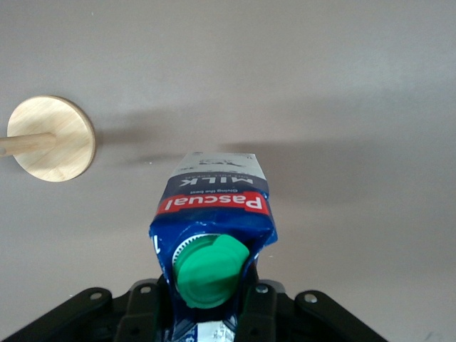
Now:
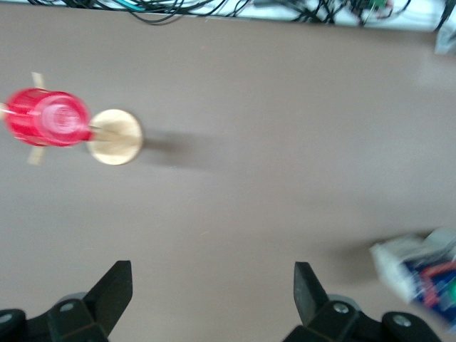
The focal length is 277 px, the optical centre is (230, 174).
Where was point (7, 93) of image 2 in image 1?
out of view
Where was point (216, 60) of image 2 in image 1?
out of view
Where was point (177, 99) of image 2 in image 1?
[126, 58]
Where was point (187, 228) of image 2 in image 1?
hidden
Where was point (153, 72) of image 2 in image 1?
[75, 22]
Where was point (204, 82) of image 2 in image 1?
[160, 19]
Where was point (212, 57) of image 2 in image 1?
out of view
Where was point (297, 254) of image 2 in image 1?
[350, 236]
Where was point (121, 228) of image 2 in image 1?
[106, 261]
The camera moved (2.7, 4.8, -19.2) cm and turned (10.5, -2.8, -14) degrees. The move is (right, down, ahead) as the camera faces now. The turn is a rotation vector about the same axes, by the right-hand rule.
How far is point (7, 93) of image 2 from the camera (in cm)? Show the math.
Match in image 1: out of view, so can't triangulate
Depth by eye ≈ 63.6 cm
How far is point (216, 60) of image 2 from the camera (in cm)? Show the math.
Match in image 1: out of view, so can't triangulate
Depth by eye ≈ 59.3 cm
